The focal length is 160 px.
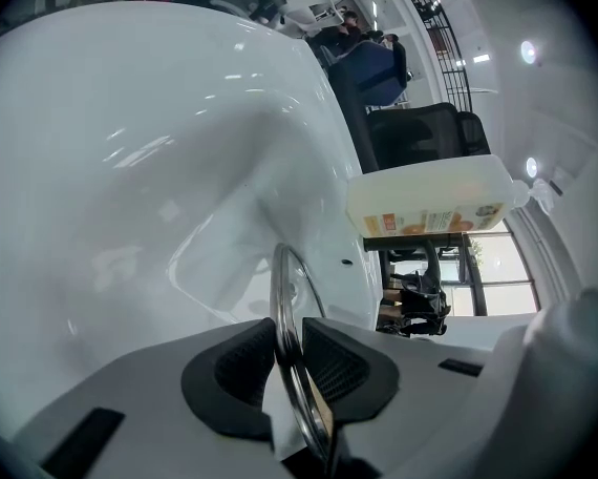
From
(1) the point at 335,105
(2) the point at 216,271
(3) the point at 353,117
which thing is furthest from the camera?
(3) the point at 353,117

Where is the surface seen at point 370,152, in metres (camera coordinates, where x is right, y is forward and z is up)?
(0.262, 0.510, 0.310)

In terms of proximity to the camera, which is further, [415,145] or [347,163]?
[415,145]

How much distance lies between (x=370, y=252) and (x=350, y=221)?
0.17 m

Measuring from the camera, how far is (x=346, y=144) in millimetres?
222

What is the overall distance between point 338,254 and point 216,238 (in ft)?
0.65

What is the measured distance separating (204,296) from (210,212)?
9.3cm

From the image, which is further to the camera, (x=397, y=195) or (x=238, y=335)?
(x=397, y=195)

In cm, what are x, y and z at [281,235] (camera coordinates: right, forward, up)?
(-2.7, 24.8, 0.6)

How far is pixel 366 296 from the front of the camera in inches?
14.17

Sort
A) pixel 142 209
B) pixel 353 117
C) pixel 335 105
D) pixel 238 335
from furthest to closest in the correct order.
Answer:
pixel 353 117, pixel 335 105, pixel 142 209, pixel 238 335

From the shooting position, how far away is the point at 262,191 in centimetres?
20.2

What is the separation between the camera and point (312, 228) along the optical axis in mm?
251

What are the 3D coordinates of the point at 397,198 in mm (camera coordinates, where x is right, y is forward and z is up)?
(117, 172, 49)

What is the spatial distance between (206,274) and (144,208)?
9.2 cm

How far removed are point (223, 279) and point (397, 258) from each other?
1.69 m

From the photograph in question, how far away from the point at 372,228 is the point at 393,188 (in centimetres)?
6.3

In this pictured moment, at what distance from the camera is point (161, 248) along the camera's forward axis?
0.12 m

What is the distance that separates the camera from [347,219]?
0.23 meters

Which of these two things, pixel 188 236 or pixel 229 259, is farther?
pixel 229 259

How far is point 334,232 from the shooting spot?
24.8 cm

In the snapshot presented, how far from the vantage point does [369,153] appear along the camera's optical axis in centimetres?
49.8

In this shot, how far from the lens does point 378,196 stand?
183 mm
